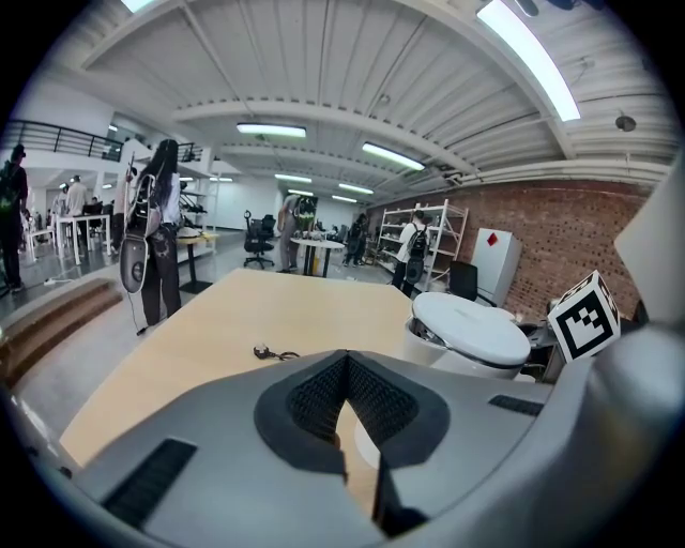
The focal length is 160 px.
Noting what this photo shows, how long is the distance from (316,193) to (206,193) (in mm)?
3516

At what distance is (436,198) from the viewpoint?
12.144ft

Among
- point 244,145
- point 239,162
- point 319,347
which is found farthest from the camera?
point 239,162

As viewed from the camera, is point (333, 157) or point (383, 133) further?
point (333, 157)

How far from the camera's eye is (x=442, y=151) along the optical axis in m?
2.220

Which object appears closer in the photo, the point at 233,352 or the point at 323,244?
the point at 233,352

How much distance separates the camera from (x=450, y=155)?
2249 mm

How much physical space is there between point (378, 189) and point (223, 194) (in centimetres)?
576.1

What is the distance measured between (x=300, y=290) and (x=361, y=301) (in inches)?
11.33

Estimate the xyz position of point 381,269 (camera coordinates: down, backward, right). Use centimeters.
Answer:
(-10.3, -514.3, 117.8)

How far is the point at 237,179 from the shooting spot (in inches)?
191.77

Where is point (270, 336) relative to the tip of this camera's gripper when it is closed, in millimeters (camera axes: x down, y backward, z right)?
(124, -298, -214)

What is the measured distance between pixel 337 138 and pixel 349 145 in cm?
33.4

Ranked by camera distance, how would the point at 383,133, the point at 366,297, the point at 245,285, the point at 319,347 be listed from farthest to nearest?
1. the point at 383,133
2. the point at 366,297
3. the point at 245,285
4. the point at 319,347

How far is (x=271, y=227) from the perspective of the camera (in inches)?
205.15

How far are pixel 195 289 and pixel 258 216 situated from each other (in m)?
4.354

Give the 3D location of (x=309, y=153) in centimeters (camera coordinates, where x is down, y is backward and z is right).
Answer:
(-302.2, -353.1, -89.2)

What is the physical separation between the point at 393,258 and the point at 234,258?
4511 mm

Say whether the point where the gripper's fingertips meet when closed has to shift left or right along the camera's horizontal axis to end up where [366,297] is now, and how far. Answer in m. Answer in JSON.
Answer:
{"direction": "right", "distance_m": 0.100}

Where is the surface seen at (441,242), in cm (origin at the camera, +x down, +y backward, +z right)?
(-70.3, -344.1, 225.7)

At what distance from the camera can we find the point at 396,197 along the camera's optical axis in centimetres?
536.6

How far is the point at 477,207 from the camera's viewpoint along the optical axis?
2.559 meters

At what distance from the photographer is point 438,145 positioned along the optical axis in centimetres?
220.5

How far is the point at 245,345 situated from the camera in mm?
351

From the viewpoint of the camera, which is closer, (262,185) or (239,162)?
(239,162)

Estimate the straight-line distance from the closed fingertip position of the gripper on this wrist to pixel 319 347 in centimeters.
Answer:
34.9

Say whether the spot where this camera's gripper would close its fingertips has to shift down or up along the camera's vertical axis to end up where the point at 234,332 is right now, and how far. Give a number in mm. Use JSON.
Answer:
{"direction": "down", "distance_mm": 111}
